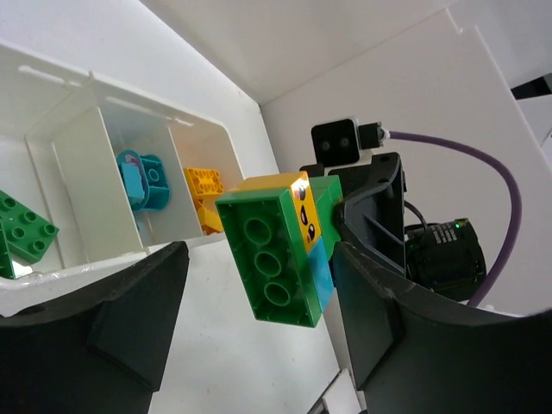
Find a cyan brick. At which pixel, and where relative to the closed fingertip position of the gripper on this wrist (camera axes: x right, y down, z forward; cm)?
(142, 181), offset (-12.2, -4.5, 16.8)

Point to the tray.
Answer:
(78, 268)

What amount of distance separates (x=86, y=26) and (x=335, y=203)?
0.402 metres

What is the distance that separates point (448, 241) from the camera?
0.286 m

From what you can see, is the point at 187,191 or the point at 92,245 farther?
the point at 187,191

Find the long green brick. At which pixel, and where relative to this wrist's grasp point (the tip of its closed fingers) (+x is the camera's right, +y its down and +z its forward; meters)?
(269, 260), offset (0.002, 0.005, -0.001)

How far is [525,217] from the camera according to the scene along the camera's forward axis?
2.245 ft

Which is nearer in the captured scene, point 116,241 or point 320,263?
point 320,263

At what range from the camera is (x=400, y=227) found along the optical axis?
0.774 feet

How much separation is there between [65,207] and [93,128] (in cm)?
7.3

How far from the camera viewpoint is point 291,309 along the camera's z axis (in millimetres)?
154

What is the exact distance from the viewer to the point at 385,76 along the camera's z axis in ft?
2.725

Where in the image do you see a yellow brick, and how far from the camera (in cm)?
(203, 194), 36.8 cm

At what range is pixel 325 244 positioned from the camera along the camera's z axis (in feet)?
0.542

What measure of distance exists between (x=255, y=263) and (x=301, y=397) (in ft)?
1.607

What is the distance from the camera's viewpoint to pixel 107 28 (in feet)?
1.425

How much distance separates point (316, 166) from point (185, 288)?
0.711 ft

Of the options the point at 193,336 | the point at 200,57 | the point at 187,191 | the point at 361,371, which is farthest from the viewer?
the point at 200,57

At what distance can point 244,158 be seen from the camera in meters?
0.686

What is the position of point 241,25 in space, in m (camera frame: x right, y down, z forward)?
(-0.074, -0.374, 0.673)

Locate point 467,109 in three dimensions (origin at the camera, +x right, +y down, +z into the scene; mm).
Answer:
(425, -229, 750)
